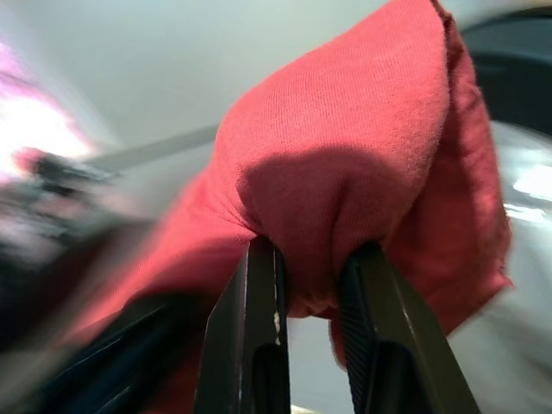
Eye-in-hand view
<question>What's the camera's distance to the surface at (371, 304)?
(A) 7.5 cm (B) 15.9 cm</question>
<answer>A</answer>
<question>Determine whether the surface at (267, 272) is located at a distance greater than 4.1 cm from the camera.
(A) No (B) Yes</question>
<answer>B</answer>
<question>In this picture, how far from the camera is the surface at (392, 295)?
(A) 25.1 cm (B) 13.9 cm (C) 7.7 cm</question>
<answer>C</answer>
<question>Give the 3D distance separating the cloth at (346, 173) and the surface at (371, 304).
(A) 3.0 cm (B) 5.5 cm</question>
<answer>A</answer>
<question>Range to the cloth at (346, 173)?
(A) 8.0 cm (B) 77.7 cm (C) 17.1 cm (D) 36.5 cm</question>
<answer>A</answer>
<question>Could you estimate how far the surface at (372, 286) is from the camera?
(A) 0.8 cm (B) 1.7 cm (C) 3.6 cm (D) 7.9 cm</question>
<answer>D</answer>
